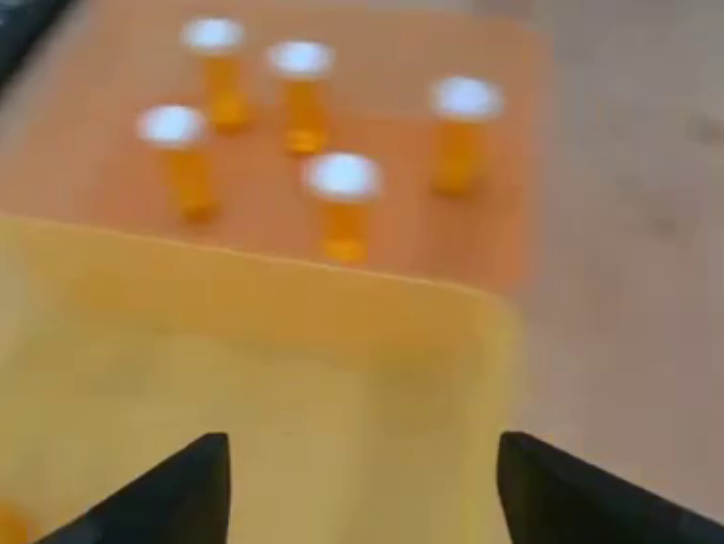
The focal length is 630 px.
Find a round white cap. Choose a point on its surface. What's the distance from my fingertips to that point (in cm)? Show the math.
Where the fingertips would meet: pixel (369, 463), depth ≈ 11.0 cm
Round white cap: pixel (467, 97), depth ≈ 30.8 cm
Ahead = object depth - fingertip depth = 30.8 - 11.0 = 19.8 cm
Right of the fingertips ≈ 6.7 cm
Down from the fingertips ≈ -14.6 cm
Distance = √(ahead² + right² + down²) = √(19.8² + 6.7² + (-14.6)²) = 25.5 cm
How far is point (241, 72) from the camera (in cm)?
37.8
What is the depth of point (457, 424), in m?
0.28
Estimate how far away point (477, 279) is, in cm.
32.7
